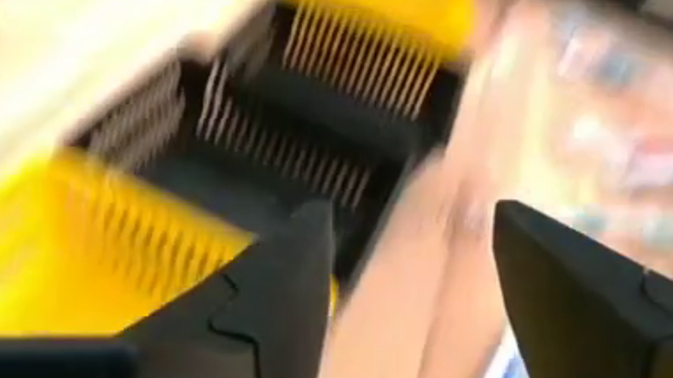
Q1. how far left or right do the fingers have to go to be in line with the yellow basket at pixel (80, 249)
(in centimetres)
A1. About 15.1 cm left.

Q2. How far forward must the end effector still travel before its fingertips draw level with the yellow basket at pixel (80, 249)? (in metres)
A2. Something like 0.146 m.

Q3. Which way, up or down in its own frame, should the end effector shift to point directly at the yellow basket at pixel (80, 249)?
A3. Move the gripper down.

